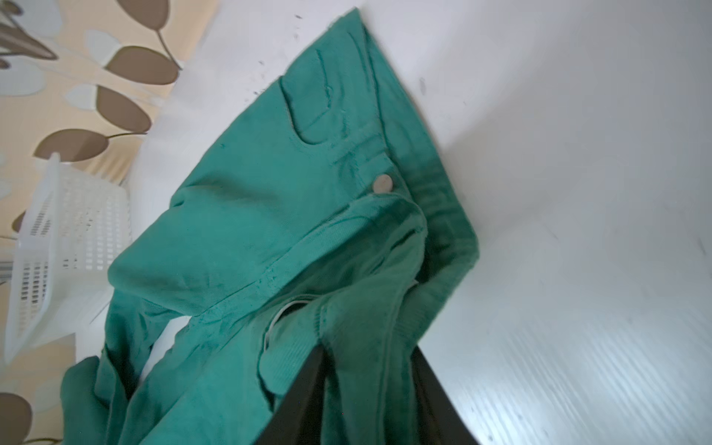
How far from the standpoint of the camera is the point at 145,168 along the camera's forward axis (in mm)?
481

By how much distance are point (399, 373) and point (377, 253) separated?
0.356 ft

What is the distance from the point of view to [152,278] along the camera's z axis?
0.316 meters

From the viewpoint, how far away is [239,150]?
0.283m

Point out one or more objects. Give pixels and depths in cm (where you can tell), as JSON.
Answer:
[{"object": "white perforated basket", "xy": [58, 238]}, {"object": "round button", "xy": [382, 183], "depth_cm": 19.0}]

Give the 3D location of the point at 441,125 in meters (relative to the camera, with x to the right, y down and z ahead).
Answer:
(0.059, -0.064, 0.186)

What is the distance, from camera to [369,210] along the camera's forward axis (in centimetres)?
18.3

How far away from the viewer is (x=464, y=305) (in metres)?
0.165

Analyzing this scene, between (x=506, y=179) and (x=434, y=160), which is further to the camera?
(x=434, y=160)

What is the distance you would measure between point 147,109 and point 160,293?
0.397 metres

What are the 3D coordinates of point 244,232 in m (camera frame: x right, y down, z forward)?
(-0.124, 0.015, 0.262)

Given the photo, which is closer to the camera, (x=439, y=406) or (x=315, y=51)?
(x=439, y=406)

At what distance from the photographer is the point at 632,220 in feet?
0.421

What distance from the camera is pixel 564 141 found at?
147 millimetres

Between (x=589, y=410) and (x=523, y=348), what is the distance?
1.43 inches

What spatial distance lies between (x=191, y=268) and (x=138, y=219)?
0.282 metres

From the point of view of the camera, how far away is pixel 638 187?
12.9cm

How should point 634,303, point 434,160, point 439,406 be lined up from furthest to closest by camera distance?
point 434,160
point 634,303
point 439,406
